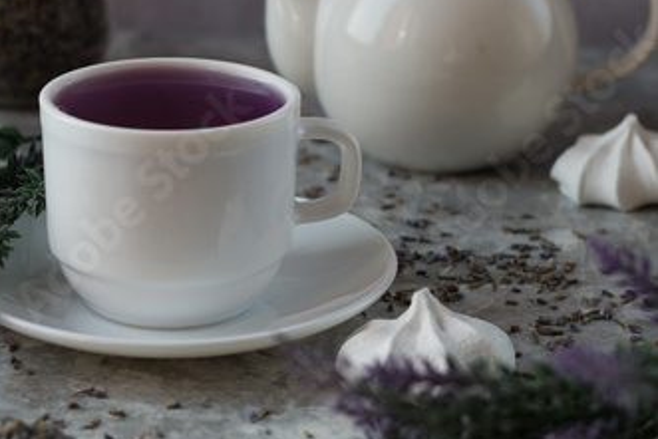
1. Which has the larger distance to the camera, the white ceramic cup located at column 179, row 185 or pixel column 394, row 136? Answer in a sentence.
In terms of distance to the camera, between the white ceramic cup located at column 179, row 185 and pixel column 394, row 136 the larger belongs to pixel column 394, row 136.
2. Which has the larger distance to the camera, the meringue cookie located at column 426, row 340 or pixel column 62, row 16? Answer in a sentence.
In terms of distance to the camera, between the meringue cookie located at column 426, row 340 and pixel column 62, row 16 the larger belongs to pixel column 62, row 16.
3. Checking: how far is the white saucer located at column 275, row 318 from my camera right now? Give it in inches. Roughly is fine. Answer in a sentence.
In camera coordinates, the white saucer located at column 275, row 318 has a depth of 25 inches.
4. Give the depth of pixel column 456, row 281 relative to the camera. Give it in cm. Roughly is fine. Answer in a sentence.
The camera sees pixel column 456, row 281 at a depth of 69 centimeters.
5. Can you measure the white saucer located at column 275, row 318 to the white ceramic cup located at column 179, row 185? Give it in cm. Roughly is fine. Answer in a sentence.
The 3D distance between the white saucer located at column 275, row 318 and the white ceramic cup located at column 179, row 185 comes to 7 centimeters.
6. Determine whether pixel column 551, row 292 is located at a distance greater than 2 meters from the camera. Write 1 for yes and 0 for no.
0
